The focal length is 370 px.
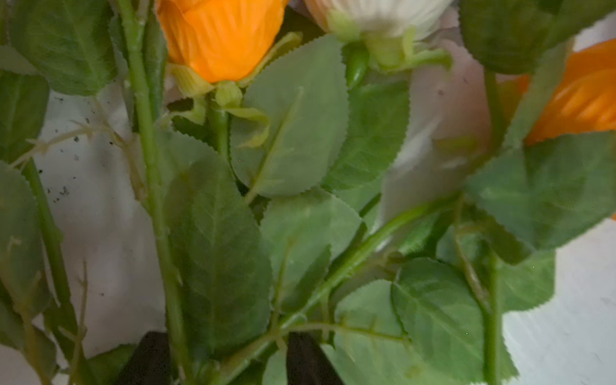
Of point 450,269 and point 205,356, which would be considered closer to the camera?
point 205,356

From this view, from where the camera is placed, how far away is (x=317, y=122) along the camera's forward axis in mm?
136

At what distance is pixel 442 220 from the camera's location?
0.541 ft

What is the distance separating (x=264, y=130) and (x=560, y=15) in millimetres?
95

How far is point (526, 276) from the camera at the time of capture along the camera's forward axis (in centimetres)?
16.5

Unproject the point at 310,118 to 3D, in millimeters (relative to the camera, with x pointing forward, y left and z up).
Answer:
(135, 0, 26)

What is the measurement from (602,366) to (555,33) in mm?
140

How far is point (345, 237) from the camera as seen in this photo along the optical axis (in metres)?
0.145

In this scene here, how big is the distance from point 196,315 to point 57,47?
10.2 centimetres

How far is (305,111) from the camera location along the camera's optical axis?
0.444ft

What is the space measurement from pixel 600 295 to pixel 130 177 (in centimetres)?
20.7

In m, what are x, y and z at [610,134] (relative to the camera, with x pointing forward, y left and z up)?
(0.142, -0.094, 0.019)

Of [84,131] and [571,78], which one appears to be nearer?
[84,131]

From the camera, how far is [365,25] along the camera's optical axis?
5.30 inches

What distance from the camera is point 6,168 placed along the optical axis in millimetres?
94

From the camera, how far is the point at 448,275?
0.528 ft

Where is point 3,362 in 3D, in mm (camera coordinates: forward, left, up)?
(125, 115, -61)

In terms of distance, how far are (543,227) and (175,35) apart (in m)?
0.139

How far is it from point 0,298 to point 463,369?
15.9cm

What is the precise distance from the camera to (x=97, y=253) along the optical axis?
13.6 cm

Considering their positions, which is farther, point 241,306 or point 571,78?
point 571,78
